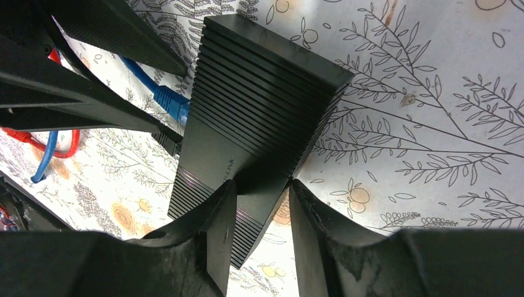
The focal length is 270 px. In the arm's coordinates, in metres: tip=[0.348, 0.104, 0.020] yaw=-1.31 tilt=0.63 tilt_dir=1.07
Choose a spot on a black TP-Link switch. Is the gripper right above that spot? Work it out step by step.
Black TP-Link switch: at (268, 86)
Going straight down, the gripper lands at: (263, 184)
Error right in the image: about 0.008 m
Error up in the image: about 0.057 m
Image right, in the arm's axes = (cos(yaw), sin(yaw)) = (cos(-1.31), sin(-1.31)) = (0.258, -0.966)
Image up, in the arm's axes = (-sin(yaw), cos(yaw)) = (0.966, 0.258)
Move = error right * image right + error up * image up = 0.008 * (0.258, -0.966) + 0.057 * (0.966, 0.258) = (0.057, 0.007) m
Target = tip + move = (0.348, 0.104) + (0.057, 0.007) = (0.405, 0.111) m
Distance to move = sqrt(0.057^2 + 0.007^2) = 0.057 m
Lined up (within 0.02 m)? 0.057 >= 0.02, so no
